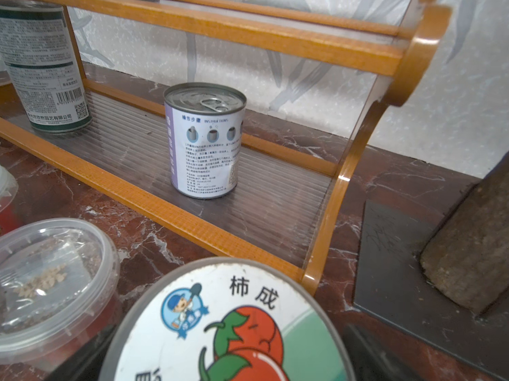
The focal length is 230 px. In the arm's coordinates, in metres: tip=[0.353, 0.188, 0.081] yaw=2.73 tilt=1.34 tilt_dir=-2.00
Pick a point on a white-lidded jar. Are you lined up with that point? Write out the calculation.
White-lidded jar: at (33, 299)
Spot straight below the gripper: (233, 333)
Offset right in the picture ≈ -0.097 m
Offset up in the picture ≈ 0.017 m
Picture right, in the arm's axes = (cos(yaw), sin(yaw)) = (cos(2.73), sin(2.73)) = (-0.916, 0.400)
Picture up, in the arm's axes = (-sin(yaw), cos(yaw)) = (-0.400, -0.916)
Move = offset right · picture right + offset up · picture up = -0.097 · (-0.916, 0.400) + 0.017 · (-0.400, -0.916) = (0.082, -0.054) m
New position = tip + move = (0.353, 0.188) + (0.082, -0.054) = (0.435, 0.134) m
Length of the move = √(0.082² + (-0.054)²) = 0.098 m
Lined up (within 0.02 m)? 0.098 ≥ 0.02, so no
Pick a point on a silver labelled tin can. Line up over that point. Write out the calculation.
Silver labelled tin can: at (26, 24)
Spot straight below the gripper: (233, 333)
Offset right in the picture ≈ -0.216 m
Offset up in the picture ≈ 0.246 m
Picture right, in the arm's axes = (cos(yaw), sin(yaw)) = (cos(2.73), sin(2.73)) = (-0.916, 0.400)
Picture up, in the arm's axes = (-sin(yaw), cos(yaw)) = (-0.400, -0.916)
Move = offset right · picture right + offset up · picture up = -0.216 · (-0.916, 0.400) + 0.246 · (-0.400, -0.916) = (0.099, -0.312) m
New position = tip + move = (0.353, 0.188) + (0.099, -0.312) = (0.452, -0.124) m
Length of the move = √(0.099² + (-0.312)²) = 0.327 m
Lined up before the move (within 0.02 m)? 0.327 ≥ 0.02, so no
